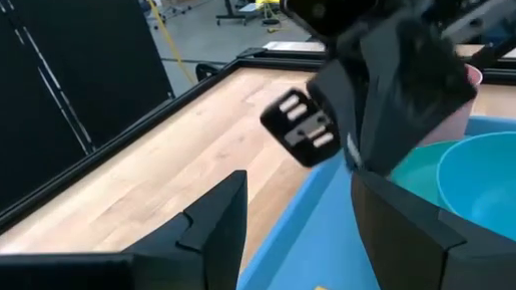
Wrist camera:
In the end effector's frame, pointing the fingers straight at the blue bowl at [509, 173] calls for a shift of 22.1 centimetres right and 9.4 centimetres down.
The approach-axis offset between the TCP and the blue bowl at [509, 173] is 17.5 centimetres.
